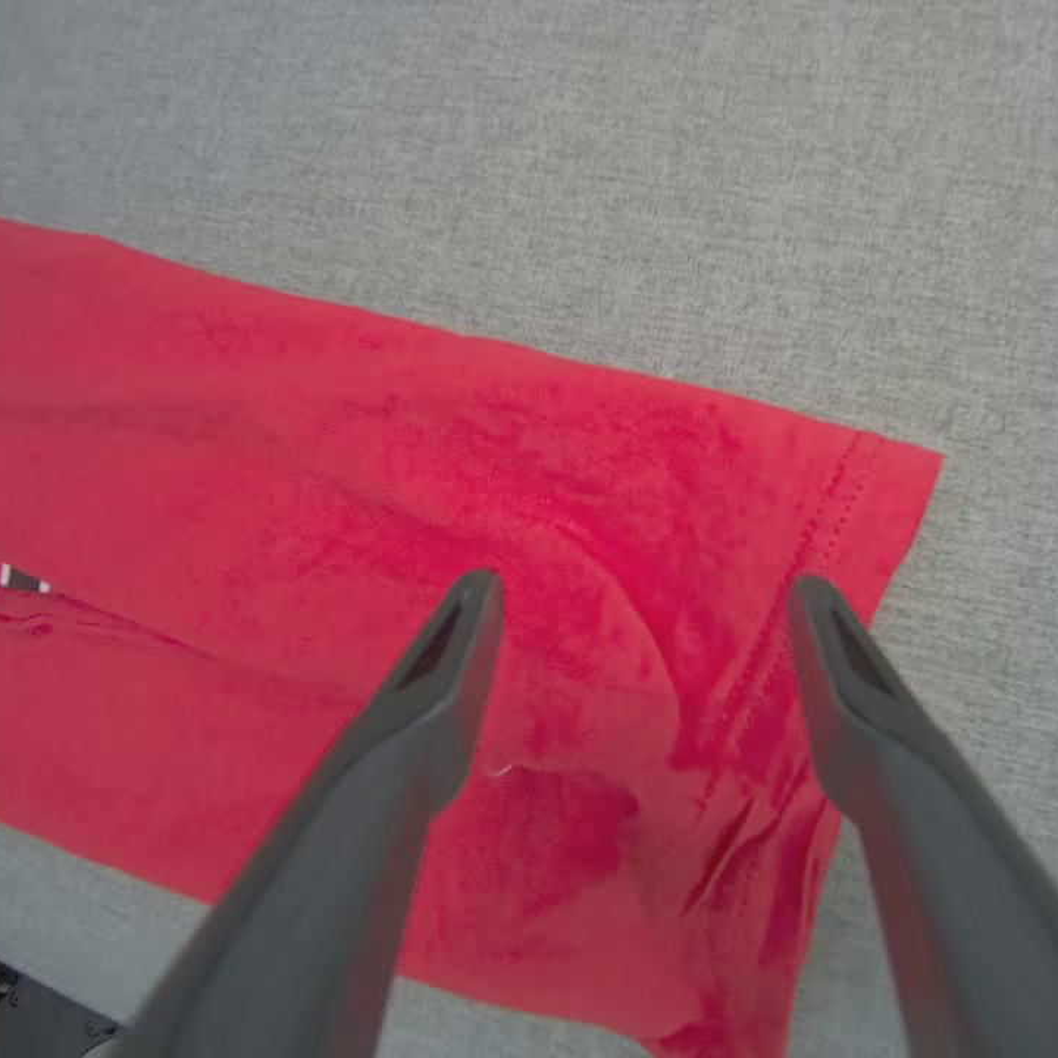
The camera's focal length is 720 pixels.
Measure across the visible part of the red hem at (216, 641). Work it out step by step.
Real size ≈ 14.7 cm
Edges: (153, 881), (308, 299)
Size in the image = √((308 - 153)² + (881 - 299)²) = 602 px
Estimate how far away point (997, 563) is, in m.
0.14
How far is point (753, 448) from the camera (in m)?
0.15
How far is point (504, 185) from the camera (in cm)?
17.3
